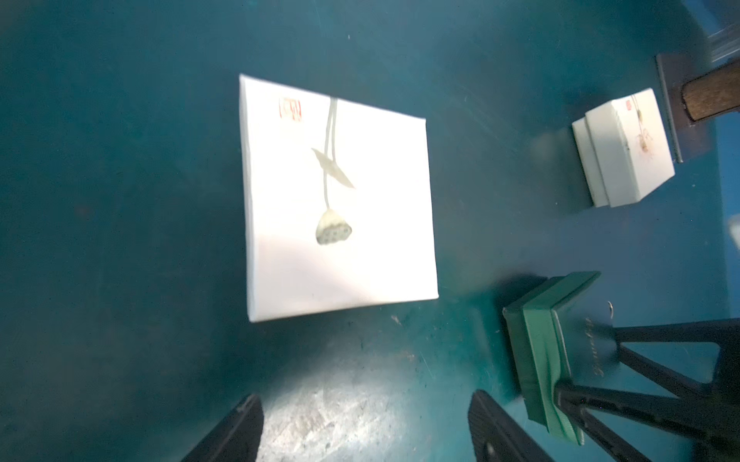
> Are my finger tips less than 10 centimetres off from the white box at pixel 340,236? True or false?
True
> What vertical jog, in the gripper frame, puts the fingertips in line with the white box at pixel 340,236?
Up: 4.0 centimetres
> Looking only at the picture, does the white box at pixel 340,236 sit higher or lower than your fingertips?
Higher
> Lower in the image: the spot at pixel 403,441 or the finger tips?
The spot at pixel 403,441
